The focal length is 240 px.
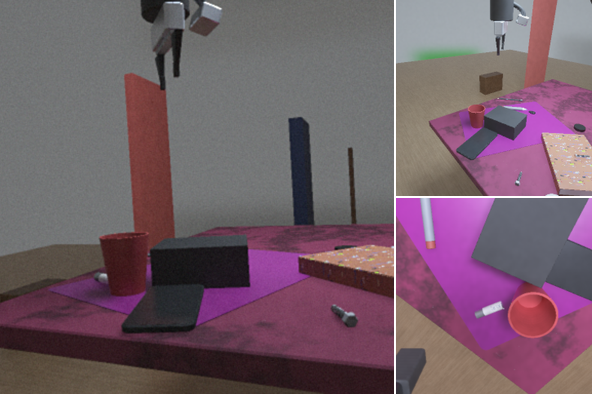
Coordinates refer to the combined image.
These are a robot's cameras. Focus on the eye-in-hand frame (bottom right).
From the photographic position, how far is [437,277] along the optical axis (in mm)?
417

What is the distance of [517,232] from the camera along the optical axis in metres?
0.32

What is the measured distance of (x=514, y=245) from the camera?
328mm

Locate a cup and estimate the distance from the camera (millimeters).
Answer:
(532, 311), 406 millimeters

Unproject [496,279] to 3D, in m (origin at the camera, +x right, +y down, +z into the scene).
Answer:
(0.005, -0.028, 0.409)

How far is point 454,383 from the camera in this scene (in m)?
1.34

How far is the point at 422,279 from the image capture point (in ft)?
1.38

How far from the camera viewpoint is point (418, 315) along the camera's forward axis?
1.21m

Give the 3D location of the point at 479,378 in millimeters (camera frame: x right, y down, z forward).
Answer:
(-75, 437, 1313)

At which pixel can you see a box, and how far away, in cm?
(529, 223), 31.6 cm

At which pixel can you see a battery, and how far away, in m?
(489, 309), 0.415 m

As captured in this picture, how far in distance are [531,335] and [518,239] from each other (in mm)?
138

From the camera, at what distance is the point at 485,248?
33.2 cm

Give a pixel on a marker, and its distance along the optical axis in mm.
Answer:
[426,209], 363 mm

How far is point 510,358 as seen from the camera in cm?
46.4
